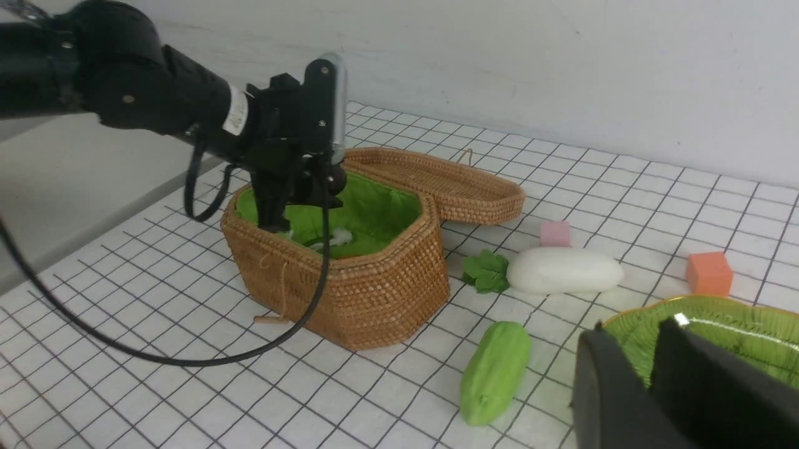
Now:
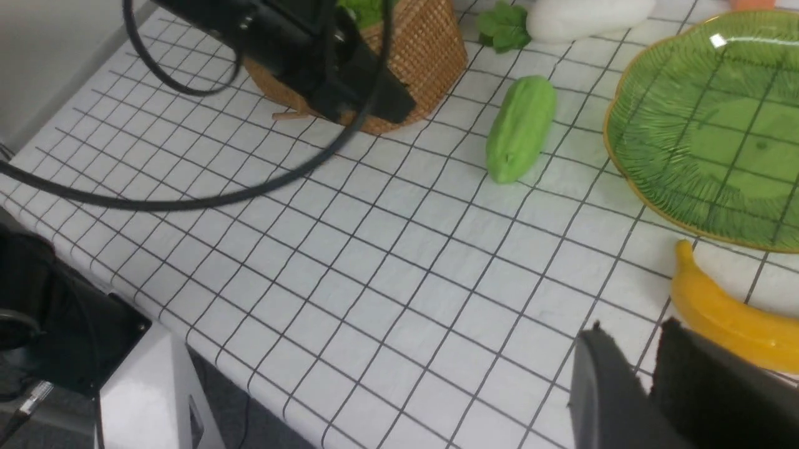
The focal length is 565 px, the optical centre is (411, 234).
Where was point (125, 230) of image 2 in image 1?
[66, 412]
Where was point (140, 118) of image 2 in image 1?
[118, 296]
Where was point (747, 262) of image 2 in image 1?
out of view
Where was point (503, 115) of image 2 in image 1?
[480, 355]
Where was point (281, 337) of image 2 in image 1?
out of view
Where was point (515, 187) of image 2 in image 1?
[486, 431]
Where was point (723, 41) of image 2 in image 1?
[686, 320]
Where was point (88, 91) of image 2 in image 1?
[74, 260]
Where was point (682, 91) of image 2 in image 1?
[648, 360]
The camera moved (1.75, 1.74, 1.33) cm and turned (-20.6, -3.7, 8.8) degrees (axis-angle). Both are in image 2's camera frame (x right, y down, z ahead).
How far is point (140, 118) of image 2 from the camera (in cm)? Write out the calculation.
Same point in image 1: (118, 296)
Lens distortion: small
With the camera's turn undone = (118, 296) rotated by (20.6, 3.7, -8.8) degrees = (157, 133)
Parallax in x = 157 − 140 = 17 px
Pixels from centre = 157 − 411 = -254 px
Depth = (focal length × move right − pixels from centre × move ahead) / parallax = (565 × 1.75 − (-254) × 1.33) / 17 = (988.75 − (-337.82)) / 17 = 1326.57 / 17 = 78.0 cm
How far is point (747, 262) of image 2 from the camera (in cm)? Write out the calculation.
Same point in image 1: out of view, so can't triangulate
Depth by eye ≈ 43.5 cm
